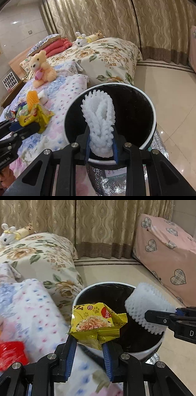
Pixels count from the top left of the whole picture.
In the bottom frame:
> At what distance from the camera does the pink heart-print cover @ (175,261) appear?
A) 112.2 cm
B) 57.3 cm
A)
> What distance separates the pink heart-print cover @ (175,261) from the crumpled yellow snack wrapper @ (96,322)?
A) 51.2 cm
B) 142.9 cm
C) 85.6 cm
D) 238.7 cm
B)
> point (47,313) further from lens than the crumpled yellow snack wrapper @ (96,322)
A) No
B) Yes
B)
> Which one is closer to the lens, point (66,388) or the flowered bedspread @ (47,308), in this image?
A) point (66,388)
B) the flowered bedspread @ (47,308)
A)
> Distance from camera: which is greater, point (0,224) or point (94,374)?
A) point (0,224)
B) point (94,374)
A)
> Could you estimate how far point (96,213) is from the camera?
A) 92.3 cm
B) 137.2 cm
B)
